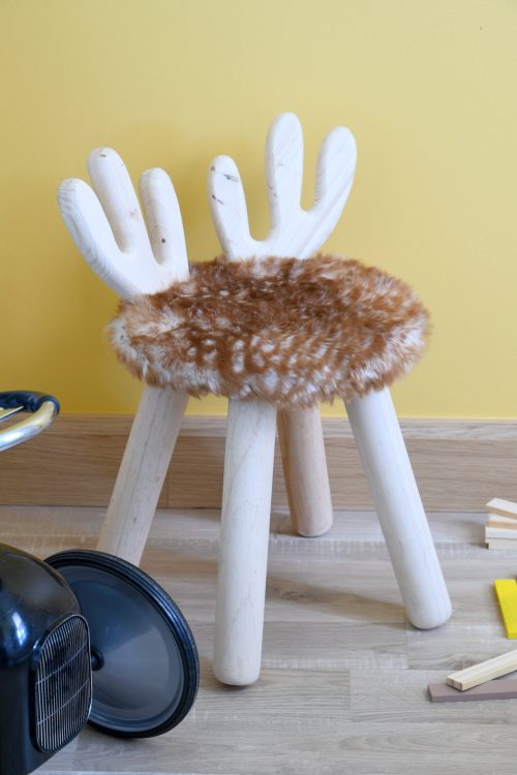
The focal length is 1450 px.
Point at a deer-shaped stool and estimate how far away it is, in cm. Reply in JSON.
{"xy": [257, 366], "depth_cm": 139.2}
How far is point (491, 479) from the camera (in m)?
1.823
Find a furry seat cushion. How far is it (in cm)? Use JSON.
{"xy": [273, 330], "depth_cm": 142.2}
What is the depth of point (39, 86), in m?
1.722
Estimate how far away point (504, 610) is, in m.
1.583
